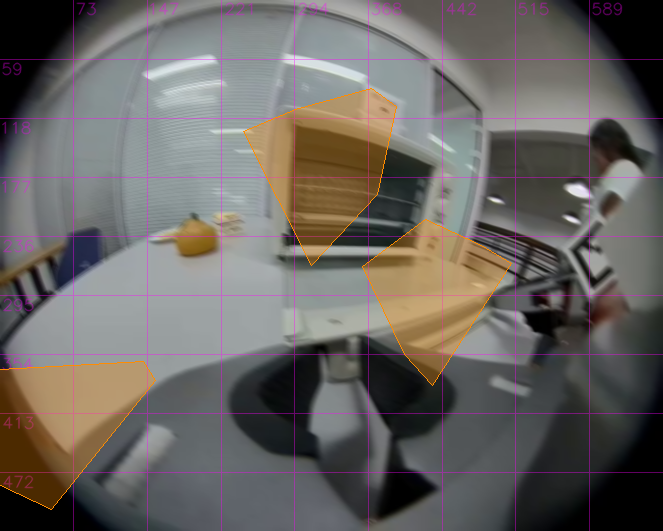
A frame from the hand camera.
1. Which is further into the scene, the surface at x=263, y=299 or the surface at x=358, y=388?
the surface at x=263, y=299
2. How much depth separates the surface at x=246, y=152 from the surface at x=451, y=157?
approximately 0.534 meters
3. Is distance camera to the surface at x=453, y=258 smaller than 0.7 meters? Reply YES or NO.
NO
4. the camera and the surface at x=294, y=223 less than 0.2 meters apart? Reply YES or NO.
NO
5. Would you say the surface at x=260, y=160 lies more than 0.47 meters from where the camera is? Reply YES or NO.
YES
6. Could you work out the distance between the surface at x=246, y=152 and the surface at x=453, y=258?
approximately 2.181 meters
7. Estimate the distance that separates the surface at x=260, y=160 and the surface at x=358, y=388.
approximately 0.990 meters
